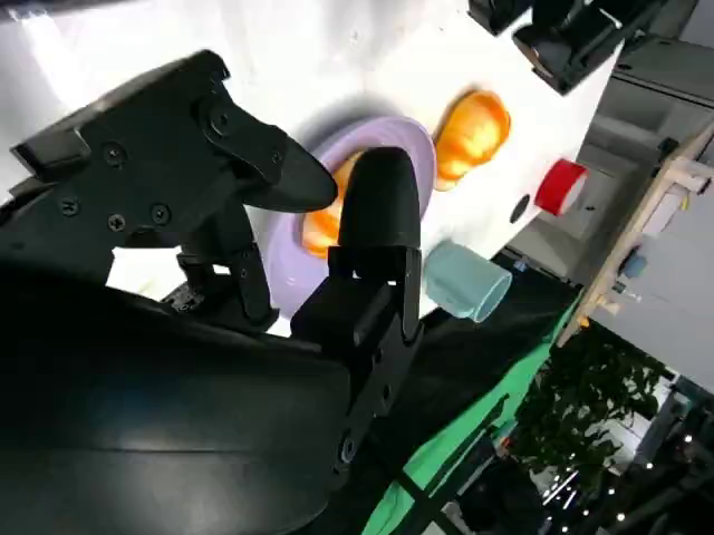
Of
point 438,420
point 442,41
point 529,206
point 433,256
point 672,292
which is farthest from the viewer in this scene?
point 672,292

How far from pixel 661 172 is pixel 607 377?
2.589 metres

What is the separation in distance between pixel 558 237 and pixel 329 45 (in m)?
2.154

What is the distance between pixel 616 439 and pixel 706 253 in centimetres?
265.5

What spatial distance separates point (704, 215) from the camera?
186.5cm

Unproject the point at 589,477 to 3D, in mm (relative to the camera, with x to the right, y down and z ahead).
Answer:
(2072, 1842, 3859)

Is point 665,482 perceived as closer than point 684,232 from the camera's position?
No

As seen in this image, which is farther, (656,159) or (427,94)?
(656,159)

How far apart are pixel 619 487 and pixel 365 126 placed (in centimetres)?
484.0

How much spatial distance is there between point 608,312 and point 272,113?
2.703m

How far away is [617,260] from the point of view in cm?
203.7

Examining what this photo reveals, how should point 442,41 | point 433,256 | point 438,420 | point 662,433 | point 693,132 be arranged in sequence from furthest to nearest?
1. point 662,433
2. point 693,132
3. point 438,420
4. point 433,256
5. point 442,41

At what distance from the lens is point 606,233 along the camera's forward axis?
2.040 meters

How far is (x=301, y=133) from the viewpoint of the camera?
296 mm

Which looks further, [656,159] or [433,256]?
[656,159]

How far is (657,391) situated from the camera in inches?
145.77

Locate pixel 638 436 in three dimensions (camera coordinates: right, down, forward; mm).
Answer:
(2482, 1457, 3815)

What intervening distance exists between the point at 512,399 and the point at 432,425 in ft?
1.705

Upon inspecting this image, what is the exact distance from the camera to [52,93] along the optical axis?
0.185 m

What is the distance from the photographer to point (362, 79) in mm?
310

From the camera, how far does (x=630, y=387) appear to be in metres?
3.761

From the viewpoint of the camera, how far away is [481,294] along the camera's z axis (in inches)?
21.12

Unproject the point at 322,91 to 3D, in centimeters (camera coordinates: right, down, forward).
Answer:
(-2.3, -12.0, 29.1)
